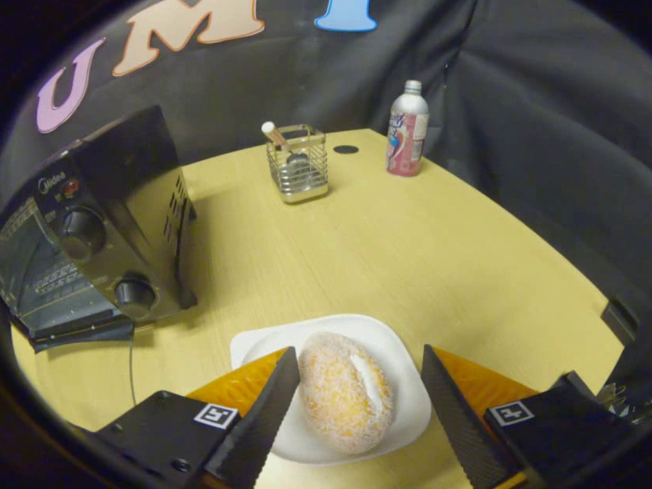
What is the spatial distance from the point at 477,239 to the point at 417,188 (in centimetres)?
14.9

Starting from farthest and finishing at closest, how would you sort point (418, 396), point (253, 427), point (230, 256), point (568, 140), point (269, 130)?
point (568, 140) → point (230, 256) → point (269, 130) → point (418, 396) → point (253, 427)

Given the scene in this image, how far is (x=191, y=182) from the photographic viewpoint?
48.8 centimetres

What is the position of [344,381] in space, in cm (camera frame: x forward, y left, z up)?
(12.6, -0.7, -8.8)

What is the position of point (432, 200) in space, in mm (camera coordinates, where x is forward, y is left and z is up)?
(361, -159, 79)

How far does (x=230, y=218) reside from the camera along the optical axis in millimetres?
363

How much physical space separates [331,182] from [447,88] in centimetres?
68.3

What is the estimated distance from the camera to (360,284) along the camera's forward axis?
0.822ft

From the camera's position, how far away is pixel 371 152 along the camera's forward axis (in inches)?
20.65

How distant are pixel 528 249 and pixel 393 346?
0.248 m

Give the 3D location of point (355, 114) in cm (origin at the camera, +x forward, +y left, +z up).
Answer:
(63.0, -6.7, 41.9)

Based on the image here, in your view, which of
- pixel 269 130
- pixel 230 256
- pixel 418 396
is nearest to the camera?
pixel 418 396

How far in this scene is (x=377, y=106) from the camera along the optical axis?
629mm

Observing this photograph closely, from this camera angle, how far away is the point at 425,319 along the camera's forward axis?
21.0 cm

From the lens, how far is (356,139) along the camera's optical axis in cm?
59.7

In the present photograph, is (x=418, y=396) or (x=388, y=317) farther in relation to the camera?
(x=388, y=317)

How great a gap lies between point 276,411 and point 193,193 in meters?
0.466

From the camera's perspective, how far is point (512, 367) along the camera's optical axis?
0.511 feet

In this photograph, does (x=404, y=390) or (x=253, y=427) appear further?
(x=404, y=390)

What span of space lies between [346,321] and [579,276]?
1.045 ft

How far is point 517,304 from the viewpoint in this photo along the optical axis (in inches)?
8.10

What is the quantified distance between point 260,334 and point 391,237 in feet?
0.636

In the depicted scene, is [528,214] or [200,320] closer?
[200,320]
